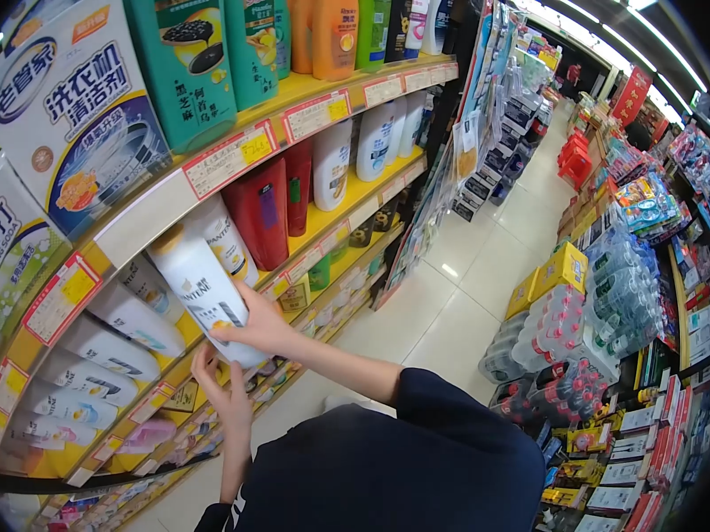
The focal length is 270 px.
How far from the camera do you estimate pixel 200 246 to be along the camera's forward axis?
0.806ft

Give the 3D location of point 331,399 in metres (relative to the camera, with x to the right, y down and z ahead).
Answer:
(-0.112, 0.675, 1.252)

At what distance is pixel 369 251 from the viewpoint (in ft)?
2.734

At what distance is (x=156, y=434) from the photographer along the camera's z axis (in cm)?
37.8

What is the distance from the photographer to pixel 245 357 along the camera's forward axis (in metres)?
0.322

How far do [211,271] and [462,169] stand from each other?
0.622m

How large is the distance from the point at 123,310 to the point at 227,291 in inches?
5.05

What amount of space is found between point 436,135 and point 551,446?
4.515ft

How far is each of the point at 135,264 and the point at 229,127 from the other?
0.206 metres

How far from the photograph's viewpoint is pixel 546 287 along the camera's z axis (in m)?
1.197

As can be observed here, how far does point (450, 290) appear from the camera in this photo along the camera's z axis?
1652mm

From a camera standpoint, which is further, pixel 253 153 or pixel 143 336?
pixel 143 336

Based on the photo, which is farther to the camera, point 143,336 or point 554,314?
point 554,314

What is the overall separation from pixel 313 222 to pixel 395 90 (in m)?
0.278

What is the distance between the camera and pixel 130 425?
277 mm

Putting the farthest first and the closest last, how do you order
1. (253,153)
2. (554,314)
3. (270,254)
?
(554,314)
(270,254)
(253,153)

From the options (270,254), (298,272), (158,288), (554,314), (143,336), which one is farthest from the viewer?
(554,314)

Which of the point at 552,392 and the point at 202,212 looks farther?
the point at 552,392

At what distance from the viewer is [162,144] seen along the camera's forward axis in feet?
0.500

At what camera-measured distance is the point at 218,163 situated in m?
0.202

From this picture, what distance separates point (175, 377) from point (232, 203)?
0.981 ft

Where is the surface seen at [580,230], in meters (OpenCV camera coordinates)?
(1.772, -0.284, 1.568)

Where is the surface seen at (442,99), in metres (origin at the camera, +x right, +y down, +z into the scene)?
(0.208, -0.384, 0.517)
